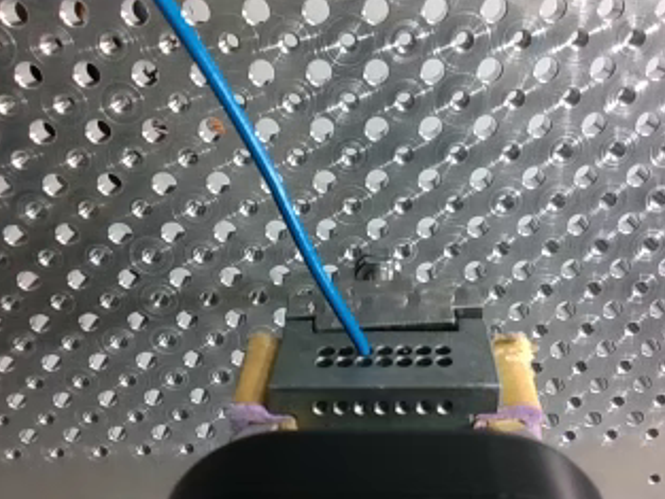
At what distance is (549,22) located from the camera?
8.51 inches

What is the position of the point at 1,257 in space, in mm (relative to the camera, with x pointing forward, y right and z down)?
(262, -130, 4)

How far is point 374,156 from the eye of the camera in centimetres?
23.9

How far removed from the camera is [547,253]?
0.255m

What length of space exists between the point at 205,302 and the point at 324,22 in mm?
121

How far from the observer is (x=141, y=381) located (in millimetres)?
286

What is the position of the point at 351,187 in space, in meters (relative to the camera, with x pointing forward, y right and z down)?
(0.244, 0.007, -0.024)

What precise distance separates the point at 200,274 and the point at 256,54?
0.090 metres

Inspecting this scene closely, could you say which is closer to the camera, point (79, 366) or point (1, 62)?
point (1, 62)

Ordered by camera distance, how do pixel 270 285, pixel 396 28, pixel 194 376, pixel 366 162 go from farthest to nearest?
pixel 194 376 → pixel 270 285 → pixel 366 162 → pixel 396 28

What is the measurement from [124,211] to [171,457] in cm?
12.5

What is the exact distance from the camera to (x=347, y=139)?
23.6cm

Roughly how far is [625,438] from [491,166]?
0.157 m

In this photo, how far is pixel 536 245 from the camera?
0.253m

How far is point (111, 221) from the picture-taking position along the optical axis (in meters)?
0.253

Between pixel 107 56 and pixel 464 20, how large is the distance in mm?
122

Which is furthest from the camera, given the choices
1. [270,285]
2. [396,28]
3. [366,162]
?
[270,285]

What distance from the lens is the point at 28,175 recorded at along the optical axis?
24.6 centimetres

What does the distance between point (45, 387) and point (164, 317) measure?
0.066 m

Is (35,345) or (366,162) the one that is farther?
(35,345)

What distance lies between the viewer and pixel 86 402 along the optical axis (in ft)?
0.957

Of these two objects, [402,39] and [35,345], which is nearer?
[402,39]

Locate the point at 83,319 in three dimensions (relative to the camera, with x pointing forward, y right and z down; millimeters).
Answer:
(274, -103, 29)
